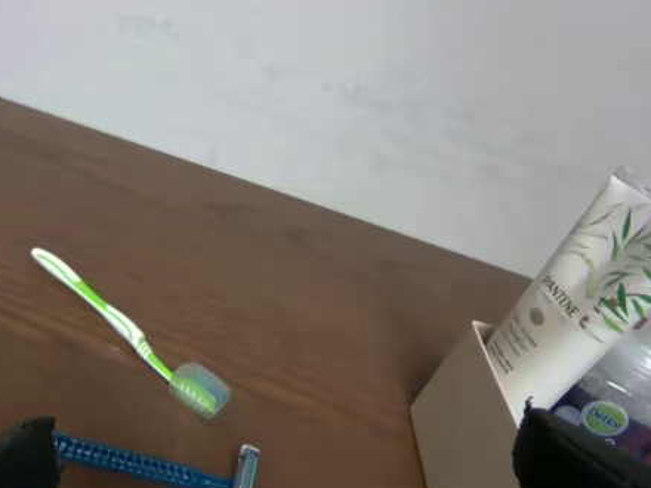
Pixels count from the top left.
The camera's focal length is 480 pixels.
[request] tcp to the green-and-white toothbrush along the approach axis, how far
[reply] 163 millimeters
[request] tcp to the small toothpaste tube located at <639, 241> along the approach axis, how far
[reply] 141 millimeters
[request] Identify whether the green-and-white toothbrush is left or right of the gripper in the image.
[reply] left
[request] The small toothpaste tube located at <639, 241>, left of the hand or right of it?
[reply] right
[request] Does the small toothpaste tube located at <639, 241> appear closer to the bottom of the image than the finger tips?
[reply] no
